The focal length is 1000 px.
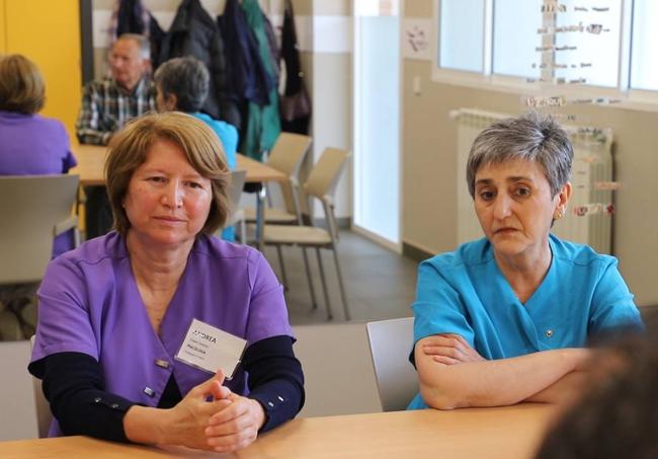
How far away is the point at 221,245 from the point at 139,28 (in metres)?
5.93

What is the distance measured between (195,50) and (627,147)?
4076 mm

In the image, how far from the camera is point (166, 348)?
205 cm

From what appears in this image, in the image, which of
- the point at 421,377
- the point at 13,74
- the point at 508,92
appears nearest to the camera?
the point at 421,377

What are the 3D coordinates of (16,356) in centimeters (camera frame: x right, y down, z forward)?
(-93, 38, 299)

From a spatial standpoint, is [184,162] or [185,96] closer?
[184,162]

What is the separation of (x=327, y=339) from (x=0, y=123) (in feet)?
7.09

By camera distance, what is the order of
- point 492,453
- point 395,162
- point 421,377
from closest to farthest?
point 492,453, point 421,377, point 395,162

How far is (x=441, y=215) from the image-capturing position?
21.9ft

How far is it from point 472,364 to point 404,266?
5.05 metres

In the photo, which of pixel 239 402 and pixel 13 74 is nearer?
pixel 239 402

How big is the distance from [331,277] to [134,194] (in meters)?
4.58

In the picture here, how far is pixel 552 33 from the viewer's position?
464 cm

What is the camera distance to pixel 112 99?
600 cm

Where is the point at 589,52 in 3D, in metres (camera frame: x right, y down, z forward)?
(1.27, -0.87, 4.88)

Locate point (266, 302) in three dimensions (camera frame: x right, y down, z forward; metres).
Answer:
(-0.13, 0.15, 2.12)

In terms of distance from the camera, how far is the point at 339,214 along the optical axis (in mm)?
8383

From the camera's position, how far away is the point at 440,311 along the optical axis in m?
2.09

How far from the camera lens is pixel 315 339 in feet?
10.1

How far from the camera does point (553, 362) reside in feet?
6.38

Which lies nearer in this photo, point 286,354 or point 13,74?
point 286,354

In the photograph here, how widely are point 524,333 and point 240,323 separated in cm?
61

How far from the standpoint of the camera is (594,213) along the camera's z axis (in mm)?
4566
